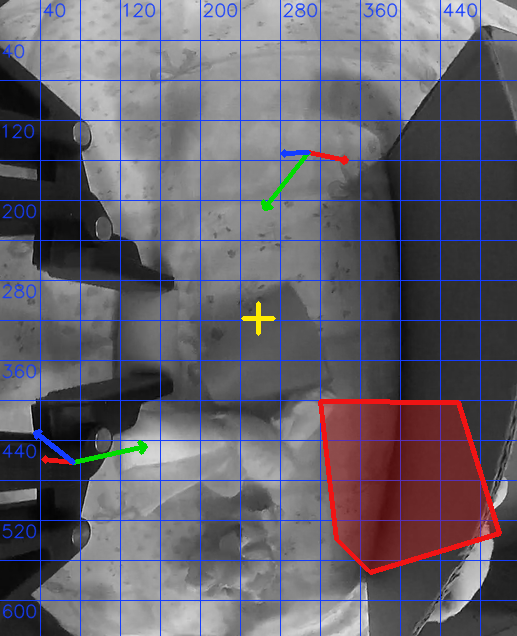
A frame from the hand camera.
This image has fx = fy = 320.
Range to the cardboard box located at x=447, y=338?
82 mm.
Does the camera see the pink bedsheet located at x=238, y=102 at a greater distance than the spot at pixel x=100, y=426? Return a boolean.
True
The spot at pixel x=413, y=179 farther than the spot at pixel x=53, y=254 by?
34 mm.
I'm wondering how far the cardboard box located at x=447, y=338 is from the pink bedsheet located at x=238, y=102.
112 mm.
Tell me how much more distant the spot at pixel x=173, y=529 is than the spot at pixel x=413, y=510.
35 mm.
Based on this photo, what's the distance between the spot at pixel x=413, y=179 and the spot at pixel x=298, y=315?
66 mm.
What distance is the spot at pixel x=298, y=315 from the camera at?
115 mm.
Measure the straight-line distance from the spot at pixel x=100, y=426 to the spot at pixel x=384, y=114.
157 mm.
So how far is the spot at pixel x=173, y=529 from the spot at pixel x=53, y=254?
138 mm.
